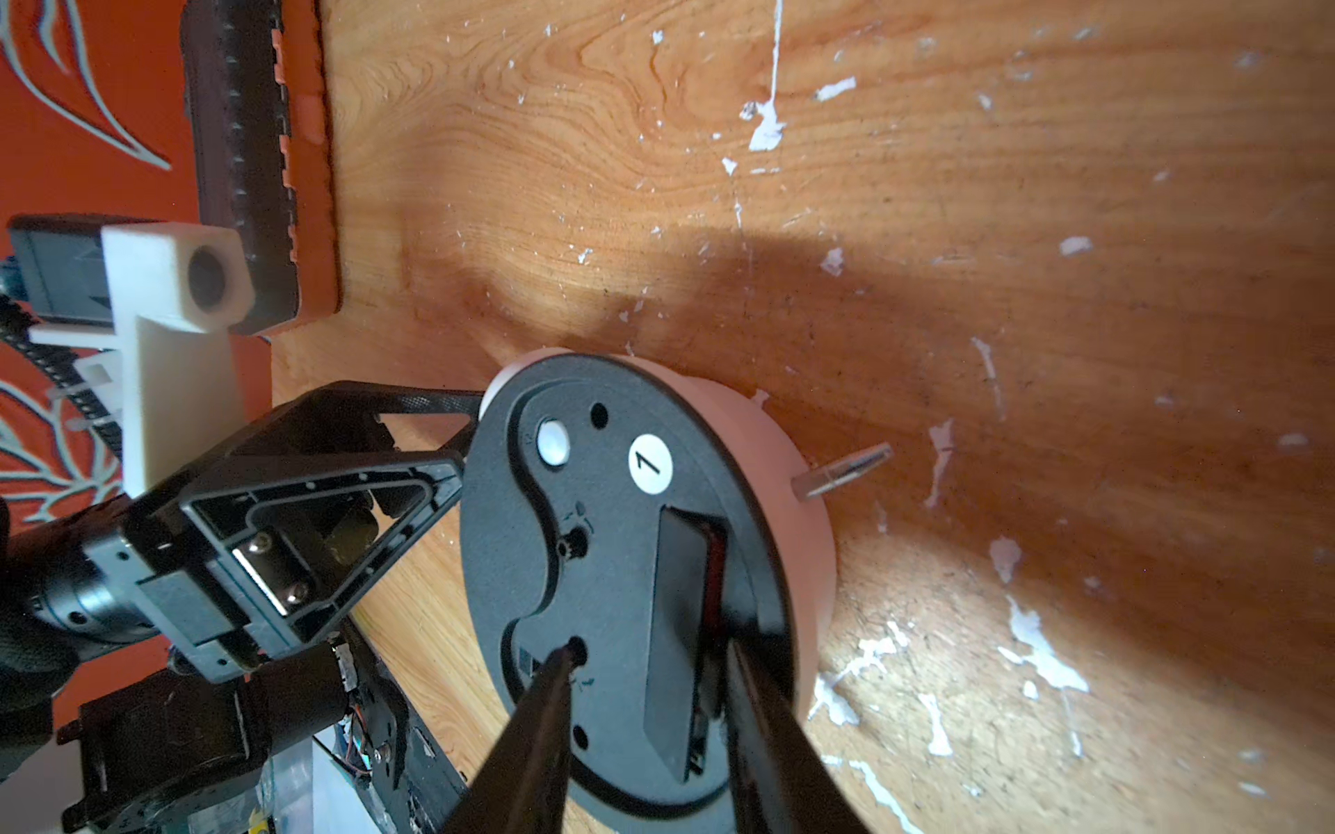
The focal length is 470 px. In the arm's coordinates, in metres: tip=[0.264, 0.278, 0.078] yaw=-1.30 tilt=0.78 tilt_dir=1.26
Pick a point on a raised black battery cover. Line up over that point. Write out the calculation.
Raised black battery cover: at (680, 623)
Spot straight below the gripper: (684, 652)
Offset right in the image ≈ -0.001 m
Offset up in the image ≈ 0.005 m
Image right, in the arm's axes = (cos(yaw), sin(yaw)) = (cos(-1.30), sin(-1.30)) = (0.267, -0.964)
Image up, in the arm's axes = (-sin(yaw), cos(yaw)) = (0.964, 0.267)
Move = offset right · image right + offset up · image up = -0.001 · (0.267, -0.964) + 0.005 · (0.964, 0.267) = (0.005, 0.002) m
Target = tip + move = (0.264, 0.278) + (0.005, 0.002) = (0.269, 0.280) m
Distance to move = √(0.005² + 0.002²) = 0.005 m
Already lined up (within 0.02 m)? 0.005 < 0.02, so yes
